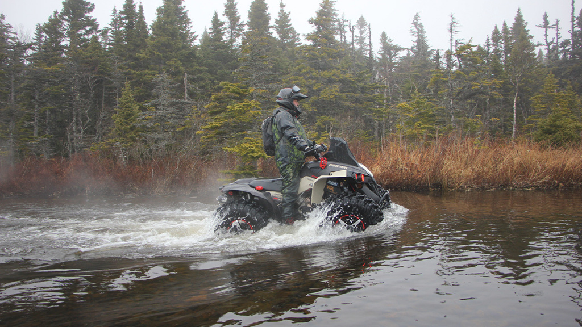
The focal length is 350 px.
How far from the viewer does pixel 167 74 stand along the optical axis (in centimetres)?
2747

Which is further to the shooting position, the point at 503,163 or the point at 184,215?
the point at 503,163

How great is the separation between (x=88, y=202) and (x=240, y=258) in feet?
29.1

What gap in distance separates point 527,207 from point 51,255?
7.71 metres

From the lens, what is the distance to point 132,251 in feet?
14.6

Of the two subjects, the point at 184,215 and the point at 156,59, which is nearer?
the point at 184,215

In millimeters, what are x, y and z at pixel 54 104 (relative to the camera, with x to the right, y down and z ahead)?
(-19752, -4908, 29344)

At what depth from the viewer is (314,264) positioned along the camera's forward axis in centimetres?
364

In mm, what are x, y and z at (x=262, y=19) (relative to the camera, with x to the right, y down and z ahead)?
(-3375, -17284, 42188)

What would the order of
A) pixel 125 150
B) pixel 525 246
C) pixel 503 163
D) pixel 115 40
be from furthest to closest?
pixel 115 40
pixel 125 150
pixel 503 163
pixel 525 246

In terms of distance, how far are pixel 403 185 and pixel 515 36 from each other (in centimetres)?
5370

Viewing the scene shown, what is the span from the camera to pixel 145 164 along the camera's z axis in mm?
14781

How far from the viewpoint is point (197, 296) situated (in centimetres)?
279

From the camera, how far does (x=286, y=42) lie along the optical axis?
47.0 m

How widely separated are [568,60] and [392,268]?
51682 mm

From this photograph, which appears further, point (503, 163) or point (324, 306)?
point (503, 163)

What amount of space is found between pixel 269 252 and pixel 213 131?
7784 mm

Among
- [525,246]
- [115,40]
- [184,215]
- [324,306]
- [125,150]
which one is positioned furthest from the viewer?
[115,40]

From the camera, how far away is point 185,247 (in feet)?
15.2

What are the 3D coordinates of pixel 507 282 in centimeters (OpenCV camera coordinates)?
(177, 97, 288)

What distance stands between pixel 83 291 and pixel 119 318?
83 centimetres

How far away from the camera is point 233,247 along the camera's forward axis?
4559 millimetres

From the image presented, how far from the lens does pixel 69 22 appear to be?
34.0 meters
